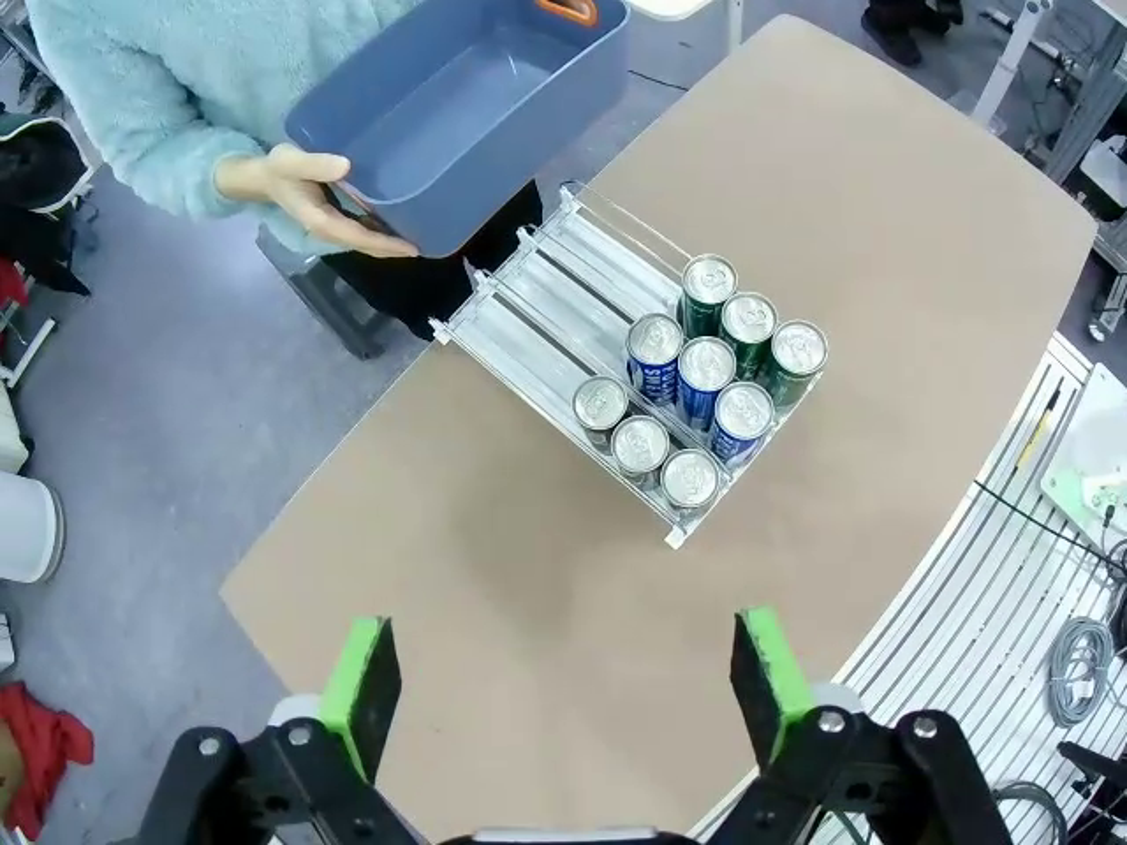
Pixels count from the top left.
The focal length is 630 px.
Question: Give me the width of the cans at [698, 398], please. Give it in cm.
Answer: 4.2cm

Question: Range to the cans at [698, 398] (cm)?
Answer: 56.5cm

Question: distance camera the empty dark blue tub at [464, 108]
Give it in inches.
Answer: 21.8in

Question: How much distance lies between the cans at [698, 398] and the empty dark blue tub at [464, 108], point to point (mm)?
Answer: 356mm

